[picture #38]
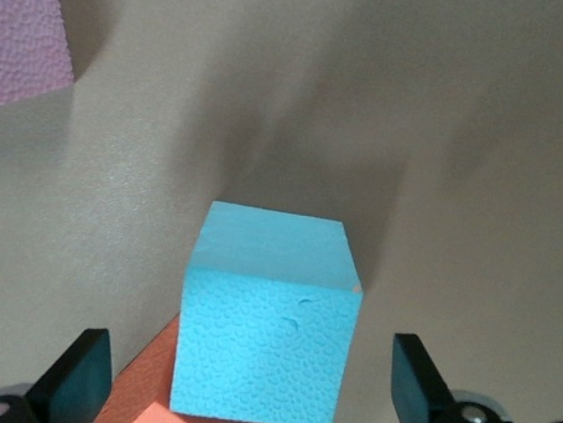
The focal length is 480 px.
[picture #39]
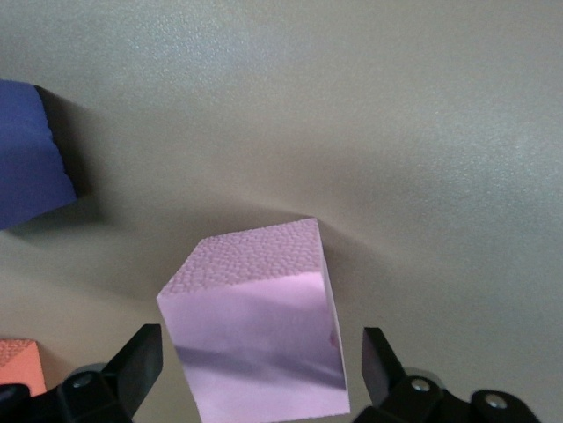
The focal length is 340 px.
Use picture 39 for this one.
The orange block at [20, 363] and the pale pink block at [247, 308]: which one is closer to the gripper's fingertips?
The pale pink block.
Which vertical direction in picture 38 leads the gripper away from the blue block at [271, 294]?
Down.
